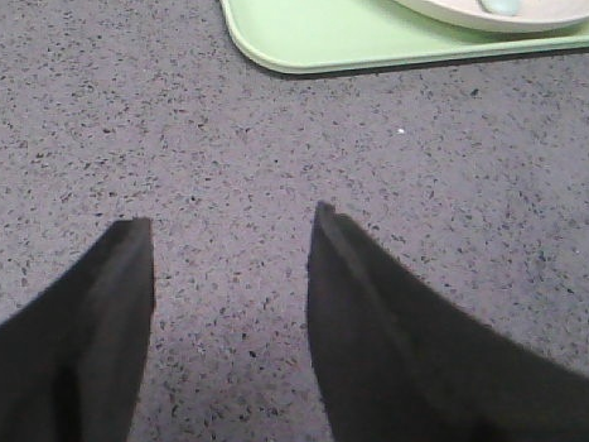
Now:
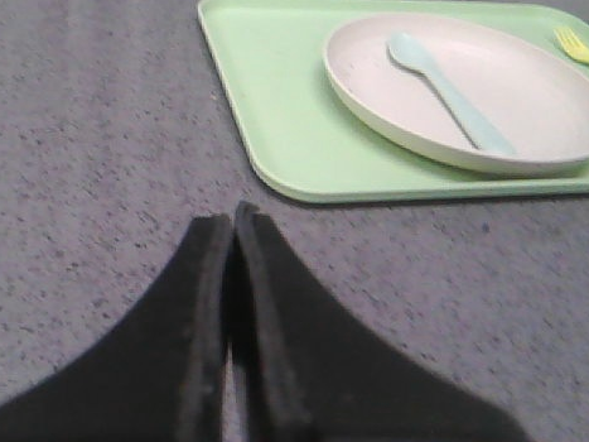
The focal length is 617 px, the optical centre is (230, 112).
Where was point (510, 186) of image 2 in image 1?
[507, 47]
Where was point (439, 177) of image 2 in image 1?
[432, 36]
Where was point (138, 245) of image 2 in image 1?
[106, 131]
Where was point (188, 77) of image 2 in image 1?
out of view
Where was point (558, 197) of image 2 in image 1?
[558, 53]
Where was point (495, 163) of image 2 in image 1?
[495, 24]
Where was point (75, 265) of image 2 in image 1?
[39, 157]
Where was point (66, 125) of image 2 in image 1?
out of view
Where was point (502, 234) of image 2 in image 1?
[492, 100]
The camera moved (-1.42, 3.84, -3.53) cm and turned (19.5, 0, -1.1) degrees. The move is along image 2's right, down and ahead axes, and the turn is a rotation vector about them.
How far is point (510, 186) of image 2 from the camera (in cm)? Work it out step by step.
Match in image 1: (507, 47)
Lens distortion: small
Without the rotation = (507, 47) rotated by (-19.5, 0, 1.1) degrees = (513, 266)
Shift in y = 266 − 186 = 80 px
Pixels from centre = 266 − 112 = 154 px
Depth = (focal length × move down − pixels from centre × move ahead) / shift = (617 × 3.84 − 154 × (-3.53)) / 80 = (2369.28 − (-543.62)) / 80 = 2912.9 / 80 = 36.4 cm
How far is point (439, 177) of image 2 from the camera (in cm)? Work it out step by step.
Match in image 1: (432, 36)
Lens distortion: small
Without the rotation = (432, 36) rotated by (-19.5, 0, 1.1) degrees = (435, 253)
Shift in y = 253 − 177 = 76 px
Pixels from centre = 253 − 112 = 141 px
Depth = (focal length × move down − pixels from centre × move ahead) / shift = (617 × 3.84 − 141 × (-3.53)) / 76 = (2369.28 − (-497.73)) / 76 = 2867.01 / 76 = 37.7 cm
